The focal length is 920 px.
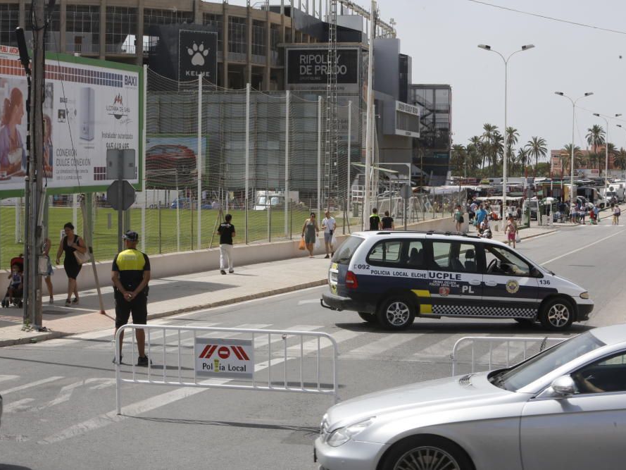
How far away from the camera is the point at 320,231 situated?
38562mm

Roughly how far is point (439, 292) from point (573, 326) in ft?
9.13

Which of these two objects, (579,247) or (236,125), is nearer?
(579,247)

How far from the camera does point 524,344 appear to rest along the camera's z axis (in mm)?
10090

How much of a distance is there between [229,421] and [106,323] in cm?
829

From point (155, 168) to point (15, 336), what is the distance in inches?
1744

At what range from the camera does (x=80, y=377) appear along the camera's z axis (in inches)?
456

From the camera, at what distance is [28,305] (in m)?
15.6

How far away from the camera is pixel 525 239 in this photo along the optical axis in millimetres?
52254

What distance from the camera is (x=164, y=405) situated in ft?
32.5

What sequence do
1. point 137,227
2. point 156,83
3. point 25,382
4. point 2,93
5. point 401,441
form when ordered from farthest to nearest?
point 137,227 > point 156,83 > point 2,93 > point 25,382 > point 401,441

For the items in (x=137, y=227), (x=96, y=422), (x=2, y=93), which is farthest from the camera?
(x=137, y=227)

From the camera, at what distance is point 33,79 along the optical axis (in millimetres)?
15411

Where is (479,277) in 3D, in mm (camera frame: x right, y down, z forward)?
(2949, 759, 16221)

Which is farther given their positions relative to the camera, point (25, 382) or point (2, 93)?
point (2, 93)

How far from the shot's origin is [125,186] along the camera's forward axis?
1674cm

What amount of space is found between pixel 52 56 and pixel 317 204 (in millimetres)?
18215

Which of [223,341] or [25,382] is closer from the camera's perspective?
[223,341]

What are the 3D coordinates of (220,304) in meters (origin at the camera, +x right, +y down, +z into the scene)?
(-2.03, 1.52, 20.25)

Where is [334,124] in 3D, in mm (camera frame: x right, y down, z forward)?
(1378, -7207, 59986)

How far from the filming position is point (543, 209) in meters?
76.4

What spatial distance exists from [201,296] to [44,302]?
11.5 feet

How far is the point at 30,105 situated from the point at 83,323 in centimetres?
406
